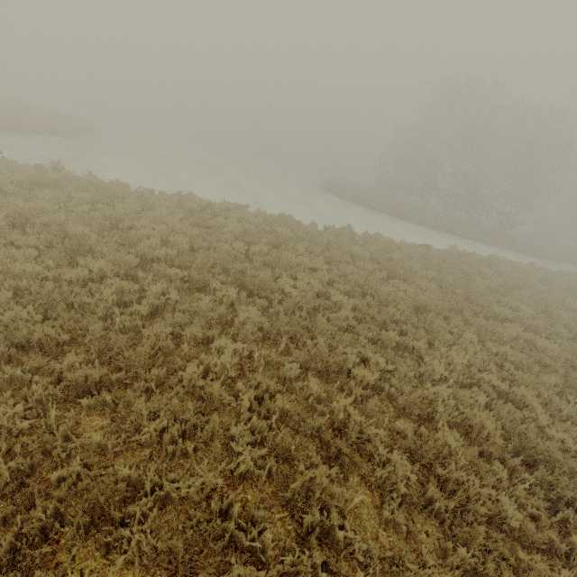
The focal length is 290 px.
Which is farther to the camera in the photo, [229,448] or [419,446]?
[419,446]

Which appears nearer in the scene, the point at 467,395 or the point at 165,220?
the point at 467,395

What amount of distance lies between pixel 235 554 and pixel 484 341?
818 cm

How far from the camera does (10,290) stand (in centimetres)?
541

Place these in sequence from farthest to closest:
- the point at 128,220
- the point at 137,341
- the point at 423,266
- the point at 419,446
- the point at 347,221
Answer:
the point at 347,221 > the point at 423,266 > the point at 128,220 > the point at 137,341 > the point at 419,446

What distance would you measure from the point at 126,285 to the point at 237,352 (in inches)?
108

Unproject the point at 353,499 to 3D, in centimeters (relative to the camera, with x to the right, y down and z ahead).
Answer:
(81, 262, 359)

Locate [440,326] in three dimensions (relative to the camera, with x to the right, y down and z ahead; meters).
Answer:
(4.60, 1.16, 8.73)

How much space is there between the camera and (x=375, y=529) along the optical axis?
3.67 metres

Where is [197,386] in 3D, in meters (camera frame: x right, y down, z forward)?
(-1.47, 1.59, 4.69)

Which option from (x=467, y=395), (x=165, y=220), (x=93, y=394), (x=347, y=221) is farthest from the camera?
(x=347, y=221)

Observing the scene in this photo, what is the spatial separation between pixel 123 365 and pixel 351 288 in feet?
21.7

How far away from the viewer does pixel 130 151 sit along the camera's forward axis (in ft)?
82.9

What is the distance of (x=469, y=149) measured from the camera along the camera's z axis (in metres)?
33.5

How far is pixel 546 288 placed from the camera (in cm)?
1731

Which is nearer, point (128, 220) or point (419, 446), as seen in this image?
point (419, 446)

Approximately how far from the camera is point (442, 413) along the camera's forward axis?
17.4 feet

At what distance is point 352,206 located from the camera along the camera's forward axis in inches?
1201

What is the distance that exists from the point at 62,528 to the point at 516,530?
18.1 ft

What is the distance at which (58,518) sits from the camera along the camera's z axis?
297cm

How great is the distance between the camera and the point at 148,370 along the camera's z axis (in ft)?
15.6

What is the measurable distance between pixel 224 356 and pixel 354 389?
2.57 meters

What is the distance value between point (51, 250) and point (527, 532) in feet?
34.8
